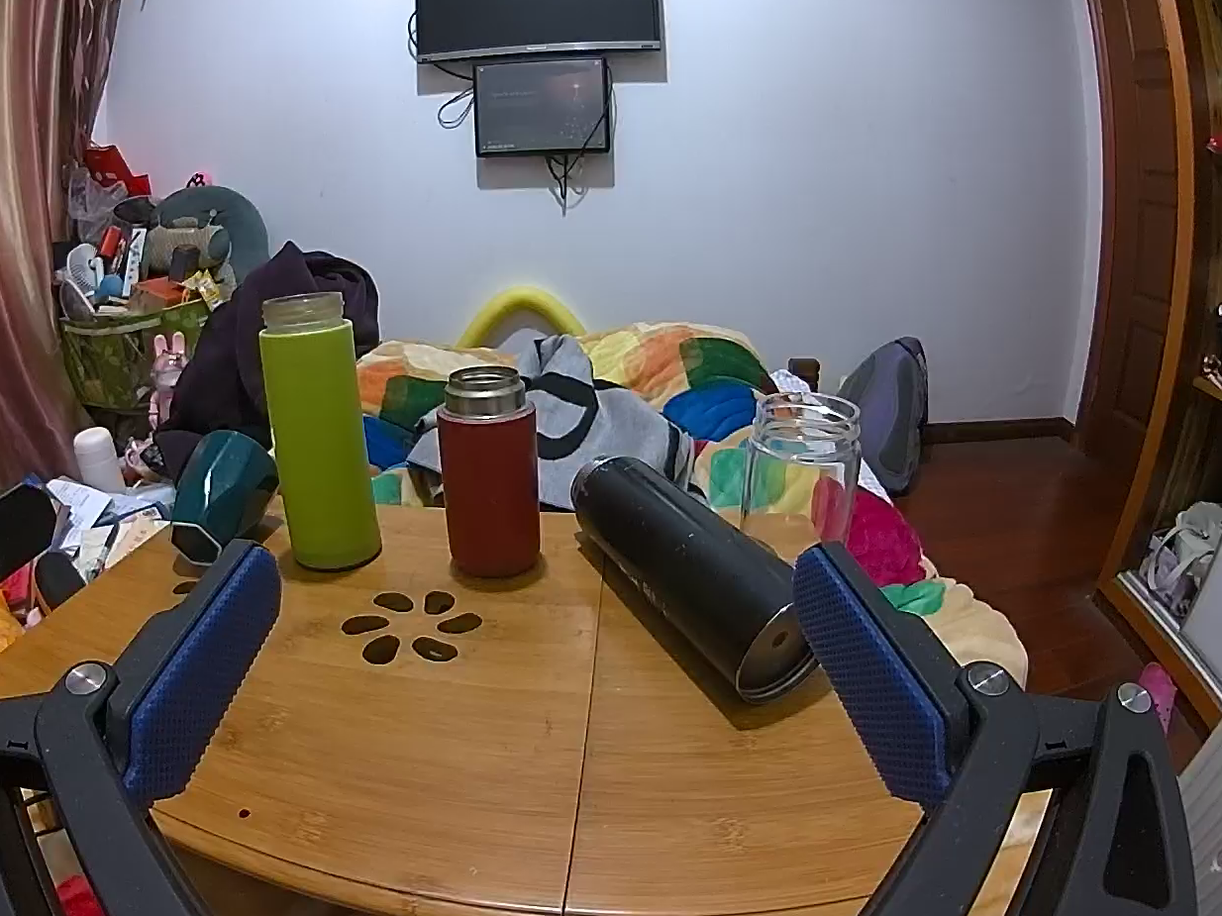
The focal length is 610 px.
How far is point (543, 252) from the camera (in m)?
1.89
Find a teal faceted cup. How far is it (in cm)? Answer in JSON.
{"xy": [219, 483], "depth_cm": 39.3}
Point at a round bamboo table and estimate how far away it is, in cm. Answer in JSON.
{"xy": [506, 761], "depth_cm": 23.0}
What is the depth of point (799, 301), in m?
1.83
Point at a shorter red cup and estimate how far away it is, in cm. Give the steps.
Position in the image: (491, 473)
Edge pixels: (442, 476), (537, 469)
Span in pixels = sqrt((537 - 442)^2 + (476 - 469)^2) = 95 px
Real span ≈ 5.9 cm
Depth = focal length * real span / span in pixels = 610 * 5.9 / 95 = 37.9 cm
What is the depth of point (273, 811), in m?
0.19
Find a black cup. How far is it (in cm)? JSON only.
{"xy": [689, 577], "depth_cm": 28.5}
